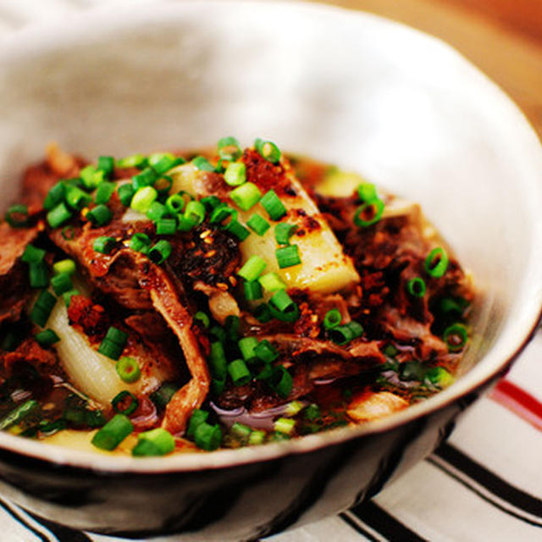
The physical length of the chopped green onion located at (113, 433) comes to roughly 1.0cm.
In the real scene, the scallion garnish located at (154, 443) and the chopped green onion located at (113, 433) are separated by 2.2cm, point to point.
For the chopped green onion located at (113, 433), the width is 0.6cm.
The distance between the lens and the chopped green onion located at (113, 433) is 25.6cm.
